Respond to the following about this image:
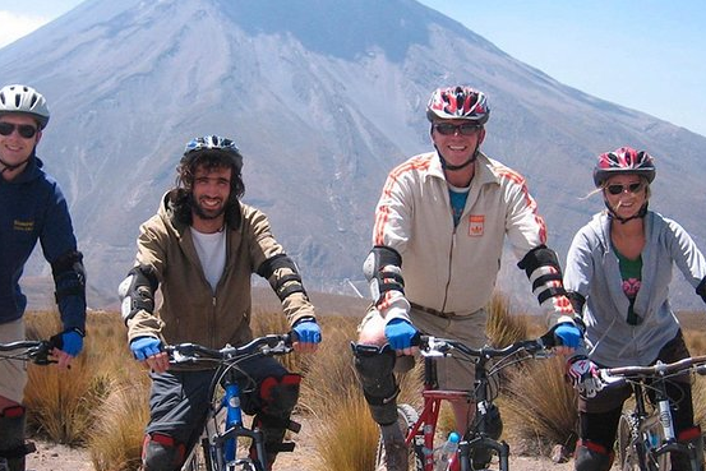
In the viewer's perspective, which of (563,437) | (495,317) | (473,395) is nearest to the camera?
(473,395)

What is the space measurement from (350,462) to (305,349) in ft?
7.00

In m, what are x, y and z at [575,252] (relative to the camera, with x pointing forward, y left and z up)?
(4.63, -1.10, -0.08)

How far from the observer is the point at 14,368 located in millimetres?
4534

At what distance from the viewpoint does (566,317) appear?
408cm

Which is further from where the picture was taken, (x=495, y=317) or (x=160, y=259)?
(x=495, y=317)

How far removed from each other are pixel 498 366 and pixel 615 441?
1.41 meters

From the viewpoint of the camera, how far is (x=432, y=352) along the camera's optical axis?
396 cm

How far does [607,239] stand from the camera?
4.65m

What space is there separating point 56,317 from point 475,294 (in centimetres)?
799

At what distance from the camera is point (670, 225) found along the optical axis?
4659 millimetres

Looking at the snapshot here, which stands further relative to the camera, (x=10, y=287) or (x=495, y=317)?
(x=495, y=317)

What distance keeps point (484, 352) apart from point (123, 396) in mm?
4246

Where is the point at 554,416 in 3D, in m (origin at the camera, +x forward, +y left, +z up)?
(7.76, -1.68, -1.51)

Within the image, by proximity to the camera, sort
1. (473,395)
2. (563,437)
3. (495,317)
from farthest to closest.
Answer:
(495,317), (563,437), (473,395)

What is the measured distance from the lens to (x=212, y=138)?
14.9 feet

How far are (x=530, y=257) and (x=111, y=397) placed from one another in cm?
441

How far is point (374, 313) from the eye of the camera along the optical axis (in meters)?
4.76

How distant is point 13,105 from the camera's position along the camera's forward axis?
4.51 metres

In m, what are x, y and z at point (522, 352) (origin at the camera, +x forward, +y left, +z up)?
(4.01, -0.73, -0.51)

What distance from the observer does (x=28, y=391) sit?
7.66 meters

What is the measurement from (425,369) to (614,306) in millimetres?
1010

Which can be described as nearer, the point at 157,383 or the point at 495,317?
the point at 157,383
